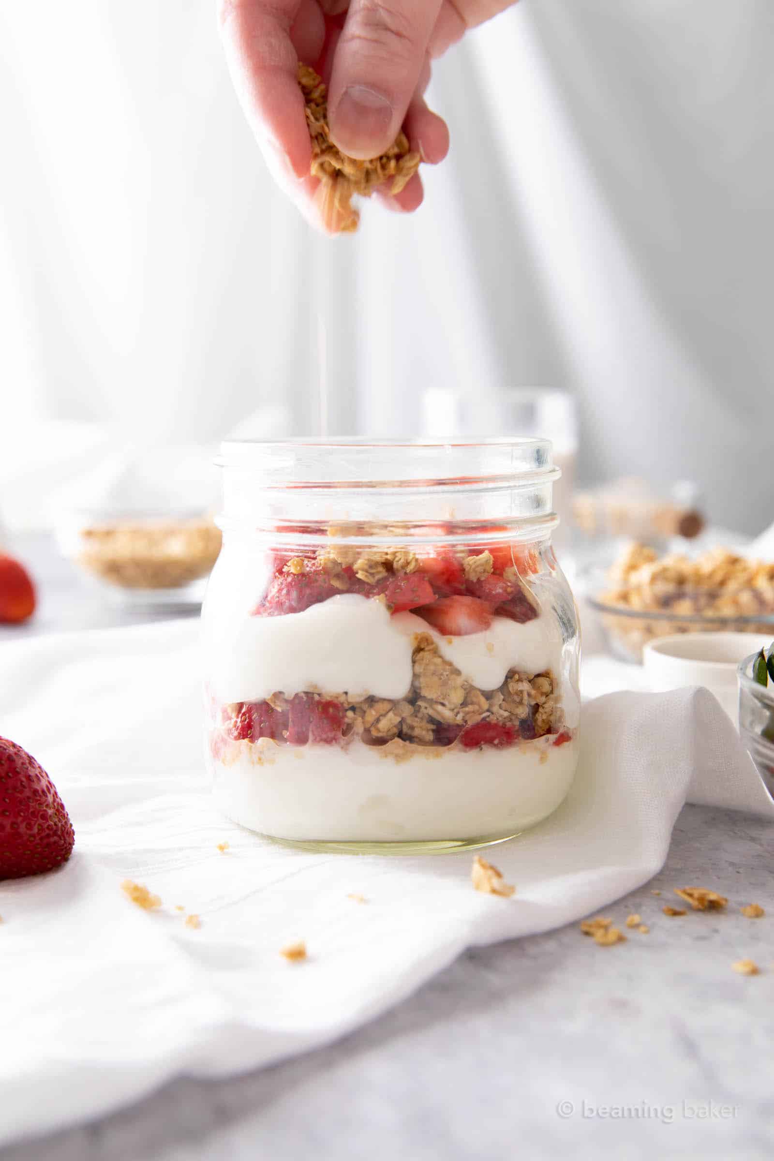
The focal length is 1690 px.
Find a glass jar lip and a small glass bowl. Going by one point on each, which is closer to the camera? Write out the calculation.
Glass jar lip: pixel (391, 461), depth: about 42.9 cm
Small glass bowl: pixel (143, 554), depth: about 73.6 cm
Compare the depths: 42.9 < 73.6
Closer to the camera: glass jar lip
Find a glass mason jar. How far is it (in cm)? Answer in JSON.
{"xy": [390, 642], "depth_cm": 40.0}
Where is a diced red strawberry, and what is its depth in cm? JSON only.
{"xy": [296, 591], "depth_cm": 41.2}
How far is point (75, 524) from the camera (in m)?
0.754
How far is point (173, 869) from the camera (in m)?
0.412
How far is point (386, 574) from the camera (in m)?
0.407
